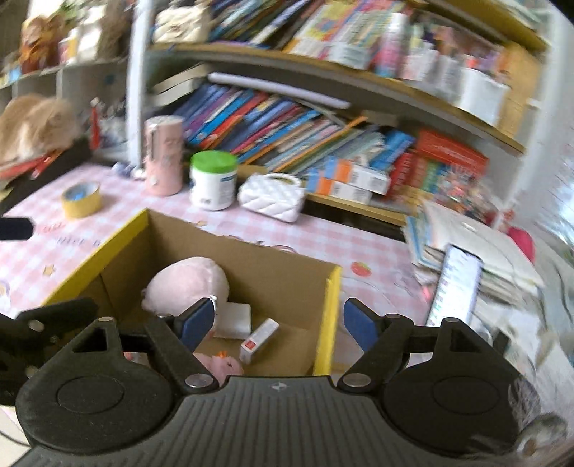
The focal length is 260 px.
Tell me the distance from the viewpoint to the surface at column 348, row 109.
Approximately 55.4 cm.
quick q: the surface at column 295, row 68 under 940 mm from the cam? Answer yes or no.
yes
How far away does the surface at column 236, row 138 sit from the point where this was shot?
Somewhere near 61.0 cm.
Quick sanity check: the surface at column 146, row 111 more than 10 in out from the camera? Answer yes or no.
yes
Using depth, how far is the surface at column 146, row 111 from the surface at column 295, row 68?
It comes to 37.0 cm.
